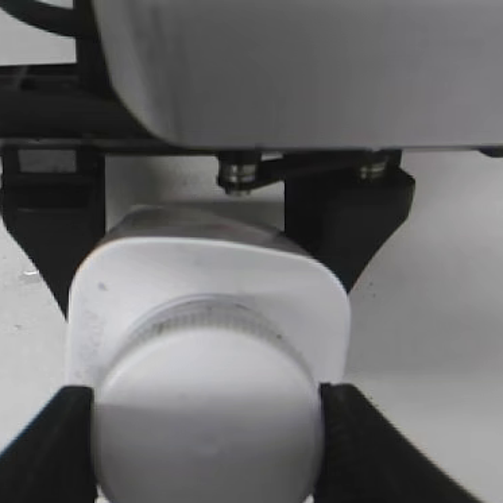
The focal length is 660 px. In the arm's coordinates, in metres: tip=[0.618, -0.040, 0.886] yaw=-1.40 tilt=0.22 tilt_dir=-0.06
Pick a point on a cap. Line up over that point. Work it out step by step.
Cap: pixel (208, 452)
Where the gripper would land: (209, 437)
Error right in the image ≈ -0.001 m
Error up in the image ≈ 0.004 m
Image right, in the arm's axes = (cos(yaw), sin(yaw)) = (cos(-1.40), sin(-1.40)) = (0.170, -0.985)
Image up, in the arm's axes = (-sin(yaw), cos(yaw)) = (0.985, 0.170)
Move = error right × image right + error up × image up = -0.001 × (0.170, -0.985) + 0.004 × (0.985, 0.170) = (0.004, 0.002) m
New position = tip + move = (0.618, -0.040) + (0.004, 0.002) = (0.622, -0.038) m
Distance to move = √(0.004² + 0.002²) = 0.004 m
Lined up to begin with (within 0.02 m)? 0.004 < 0.02, so yes
